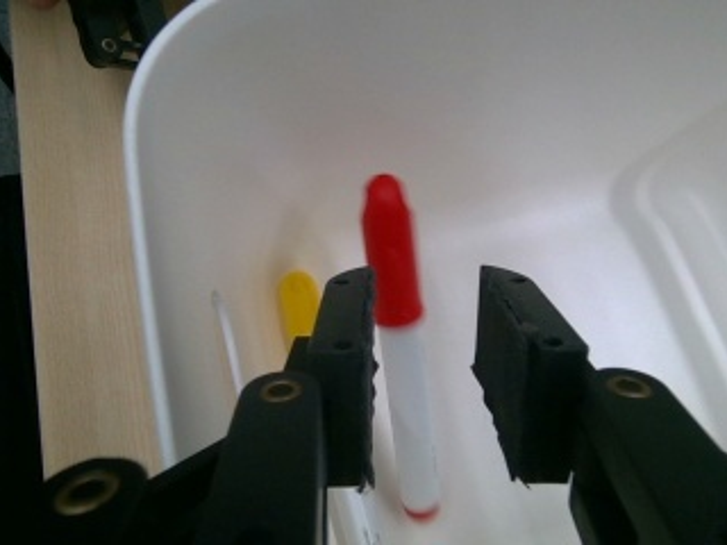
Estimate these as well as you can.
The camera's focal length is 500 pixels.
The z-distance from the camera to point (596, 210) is 25cm.
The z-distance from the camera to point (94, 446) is 20cm.
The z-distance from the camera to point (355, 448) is 7cm.
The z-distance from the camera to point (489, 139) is 18cm.
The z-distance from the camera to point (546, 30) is 14cm.
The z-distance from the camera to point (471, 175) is 21cm.
